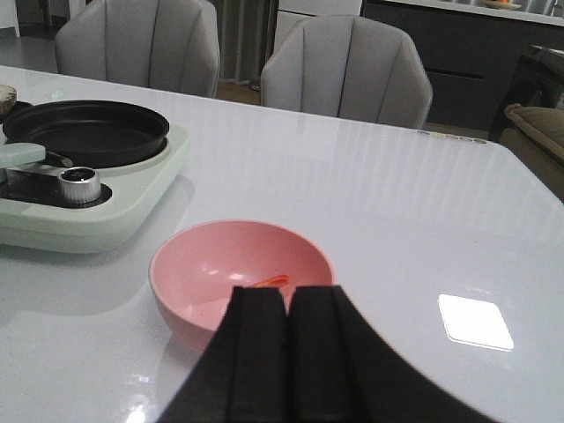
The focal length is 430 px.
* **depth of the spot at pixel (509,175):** 712 mm.
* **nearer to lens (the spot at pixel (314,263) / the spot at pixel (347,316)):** The spot at pixel (347,316).
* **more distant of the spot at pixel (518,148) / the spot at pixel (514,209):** The spot at pixel (518,148).
